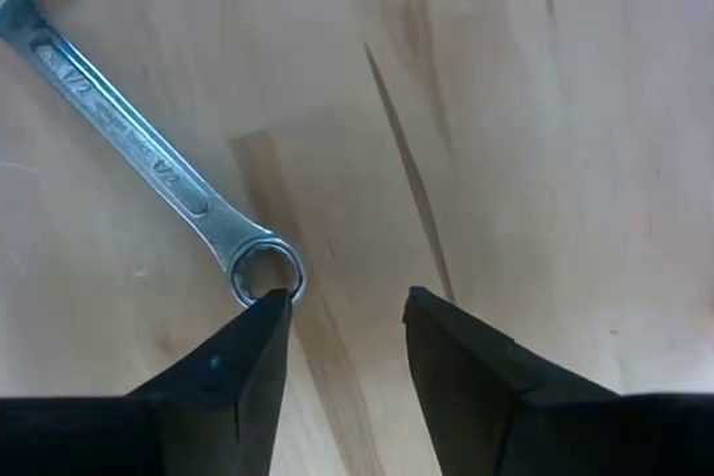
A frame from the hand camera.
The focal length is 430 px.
Where is the silver wrench left-right relative to the gripper fingers, and how far? Answer: left: 3.3 centimeters
How far off is the silver wrench from whoever took this picture? Answer: 11.4 centimeters
